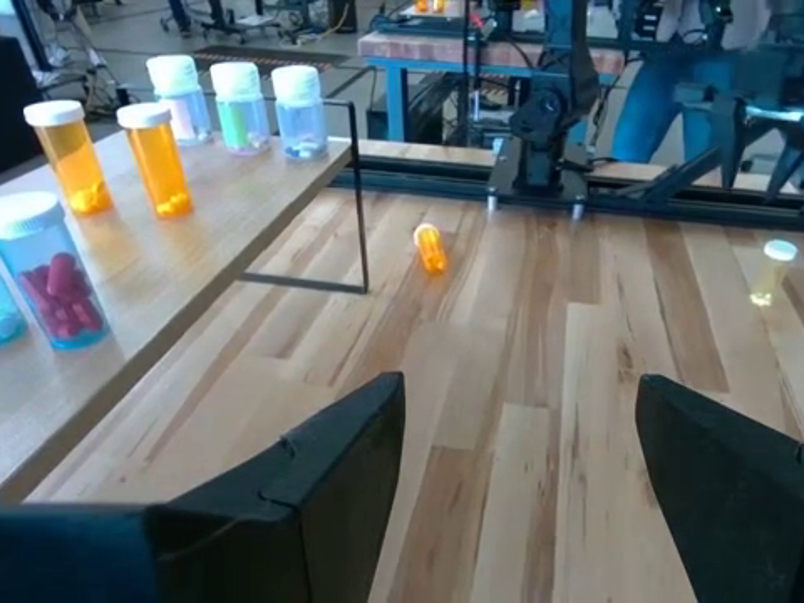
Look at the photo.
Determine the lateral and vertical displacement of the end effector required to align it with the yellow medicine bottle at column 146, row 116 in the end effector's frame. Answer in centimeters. left: 19.9cm, then up: 5.2cm
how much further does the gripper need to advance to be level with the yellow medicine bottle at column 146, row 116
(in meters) roughly 0.222m
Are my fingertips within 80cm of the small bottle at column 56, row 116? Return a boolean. true
